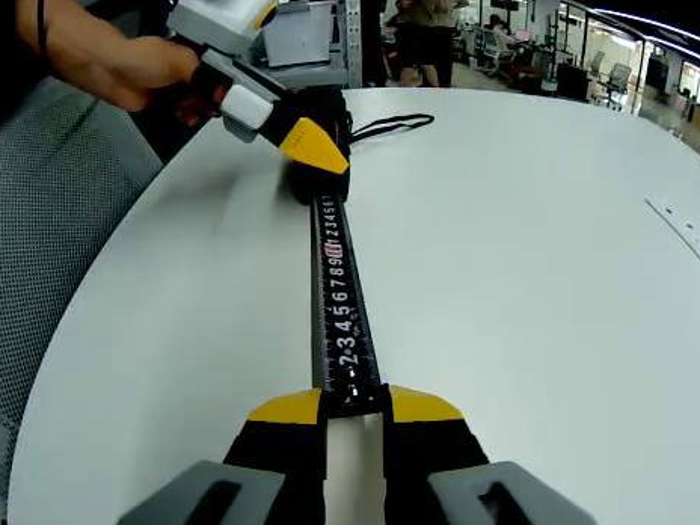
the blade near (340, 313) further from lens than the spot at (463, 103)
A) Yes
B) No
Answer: B
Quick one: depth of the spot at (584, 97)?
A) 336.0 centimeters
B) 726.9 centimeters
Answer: A
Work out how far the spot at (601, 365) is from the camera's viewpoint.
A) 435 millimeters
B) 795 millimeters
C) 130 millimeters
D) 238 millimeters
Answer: C
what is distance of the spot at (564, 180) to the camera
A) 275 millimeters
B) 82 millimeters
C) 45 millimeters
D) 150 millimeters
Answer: A
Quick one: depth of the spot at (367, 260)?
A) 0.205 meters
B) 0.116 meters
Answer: A
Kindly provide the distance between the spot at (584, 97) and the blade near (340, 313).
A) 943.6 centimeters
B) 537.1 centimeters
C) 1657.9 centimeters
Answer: B
